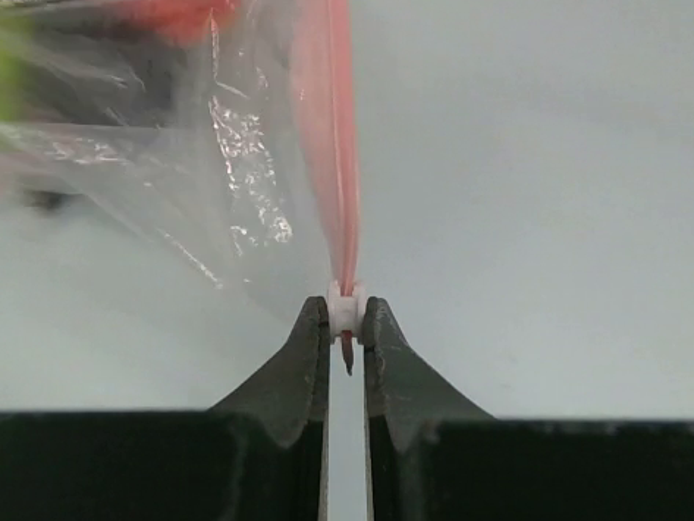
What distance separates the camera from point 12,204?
0.35 meters

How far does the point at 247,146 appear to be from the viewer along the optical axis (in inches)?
10.92

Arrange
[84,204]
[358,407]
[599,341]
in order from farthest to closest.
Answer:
[84,204]
[599,341]
[358,407]

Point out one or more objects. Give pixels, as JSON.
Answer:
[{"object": "zipper", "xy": [330, 110]}]

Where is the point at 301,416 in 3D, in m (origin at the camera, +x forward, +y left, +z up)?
(0.080, 0.006, -0.021)

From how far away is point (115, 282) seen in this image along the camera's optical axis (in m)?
0.34

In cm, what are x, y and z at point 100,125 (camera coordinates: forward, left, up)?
(27.9, 12.0, 6.6)

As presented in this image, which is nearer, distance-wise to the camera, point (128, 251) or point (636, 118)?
point (636, 118)

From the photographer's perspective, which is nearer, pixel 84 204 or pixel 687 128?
pixel 687 128

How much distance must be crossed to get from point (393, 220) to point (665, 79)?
0.14m

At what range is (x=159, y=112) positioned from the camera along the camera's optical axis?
10.89 inches

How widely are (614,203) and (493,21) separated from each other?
0.10 metres

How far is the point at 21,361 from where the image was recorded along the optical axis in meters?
0.37

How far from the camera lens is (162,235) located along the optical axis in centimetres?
31.9

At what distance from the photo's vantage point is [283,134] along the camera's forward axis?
270 mm

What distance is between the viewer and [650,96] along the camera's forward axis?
257mm

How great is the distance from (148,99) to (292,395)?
0.23 m

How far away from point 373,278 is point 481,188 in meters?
0.07
